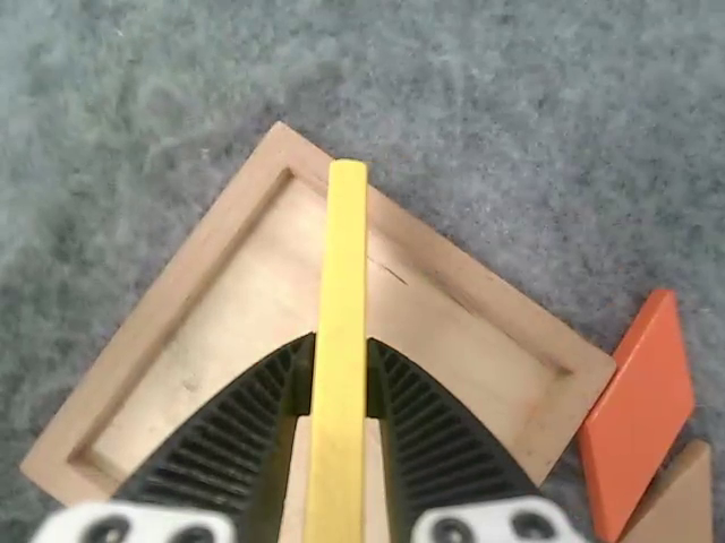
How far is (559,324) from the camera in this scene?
15.3cm

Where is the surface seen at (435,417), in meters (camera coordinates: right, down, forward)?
(0.015, 0.029, 0.097)

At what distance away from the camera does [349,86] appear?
6.45 inches

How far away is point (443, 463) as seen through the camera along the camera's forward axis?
87 millimetres

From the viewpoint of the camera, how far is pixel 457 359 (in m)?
0.157

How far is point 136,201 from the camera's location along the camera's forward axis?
0.521 ft

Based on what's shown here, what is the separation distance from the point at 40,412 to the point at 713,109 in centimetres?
23.0

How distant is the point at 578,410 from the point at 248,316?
0.101 meters

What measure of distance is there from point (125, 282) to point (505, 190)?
0.121 m

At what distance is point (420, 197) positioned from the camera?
0.162m

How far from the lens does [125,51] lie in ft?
0.534

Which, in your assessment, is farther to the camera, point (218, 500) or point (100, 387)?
point (100, 387)

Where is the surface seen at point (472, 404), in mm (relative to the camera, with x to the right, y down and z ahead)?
(35, 42, 155)

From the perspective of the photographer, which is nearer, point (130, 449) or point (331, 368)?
point (331, 368)

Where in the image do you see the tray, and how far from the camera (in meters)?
(176, 289), 0.148 meters

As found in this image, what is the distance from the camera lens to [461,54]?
0.543 feet

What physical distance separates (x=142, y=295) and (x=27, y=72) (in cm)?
7.9

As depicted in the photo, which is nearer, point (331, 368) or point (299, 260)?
point (331, 368)
